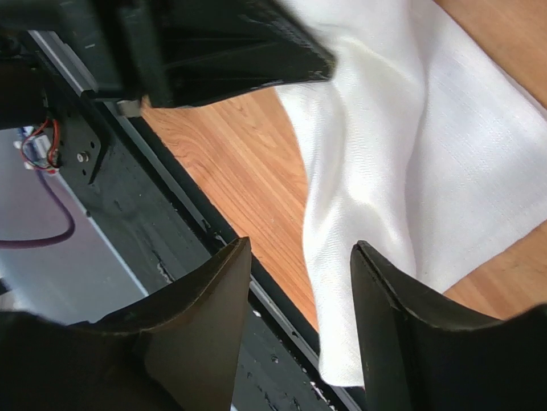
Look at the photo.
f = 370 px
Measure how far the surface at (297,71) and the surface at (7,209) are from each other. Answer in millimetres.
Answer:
560 mm.
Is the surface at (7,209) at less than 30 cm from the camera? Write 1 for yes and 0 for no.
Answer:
0
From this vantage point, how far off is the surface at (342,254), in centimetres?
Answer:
21.6 cm.
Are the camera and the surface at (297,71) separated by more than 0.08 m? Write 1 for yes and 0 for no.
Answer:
1
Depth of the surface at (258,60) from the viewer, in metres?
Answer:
0.170 m.
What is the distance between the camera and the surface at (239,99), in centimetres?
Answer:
24.7 cm.
